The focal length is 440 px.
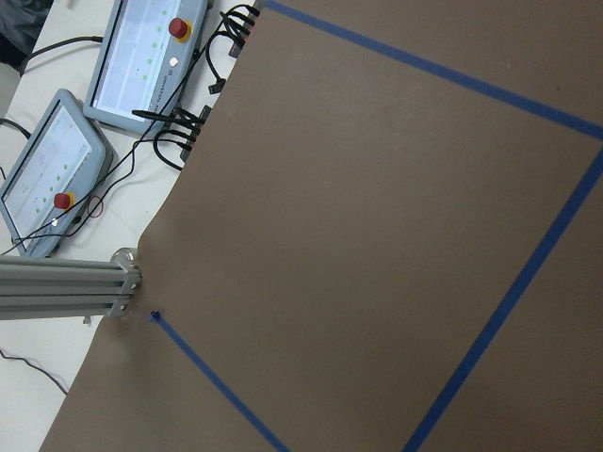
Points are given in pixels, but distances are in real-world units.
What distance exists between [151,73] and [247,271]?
1.418ft

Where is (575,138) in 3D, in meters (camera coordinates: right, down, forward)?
(0.220, -0.069, 0.351)

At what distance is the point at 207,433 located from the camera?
489mm

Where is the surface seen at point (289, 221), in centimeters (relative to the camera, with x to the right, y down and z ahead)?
(-1.4, -0.3, 47.3)

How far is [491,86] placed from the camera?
389 millimetres

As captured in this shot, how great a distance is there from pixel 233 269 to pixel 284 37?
0.278 metres

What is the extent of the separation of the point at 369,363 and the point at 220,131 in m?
0.322

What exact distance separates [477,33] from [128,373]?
0.556 metres

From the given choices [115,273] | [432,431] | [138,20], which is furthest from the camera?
[138,20]

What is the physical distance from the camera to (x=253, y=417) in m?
0.463

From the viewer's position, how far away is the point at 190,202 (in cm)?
54.6

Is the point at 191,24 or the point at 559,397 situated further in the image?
the point at 191,24

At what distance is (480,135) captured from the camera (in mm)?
388

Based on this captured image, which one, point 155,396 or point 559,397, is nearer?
point 559,397

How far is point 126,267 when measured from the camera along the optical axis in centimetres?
55.4

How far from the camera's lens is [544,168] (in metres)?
0.360

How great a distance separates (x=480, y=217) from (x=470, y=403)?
0.157m

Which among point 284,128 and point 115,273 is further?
point 115,273

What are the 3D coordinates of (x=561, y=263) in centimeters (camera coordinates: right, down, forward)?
(20.5, 3.1, 34.5)

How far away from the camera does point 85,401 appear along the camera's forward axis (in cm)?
59.4

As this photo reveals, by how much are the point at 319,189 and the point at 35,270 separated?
306mm

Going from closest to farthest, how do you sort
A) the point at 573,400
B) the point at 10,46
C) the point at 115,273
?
1. the point at 573,400
2. the point at 115,273
3. the point at 10,46

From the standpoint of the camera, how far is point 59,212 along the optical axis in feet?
2.630
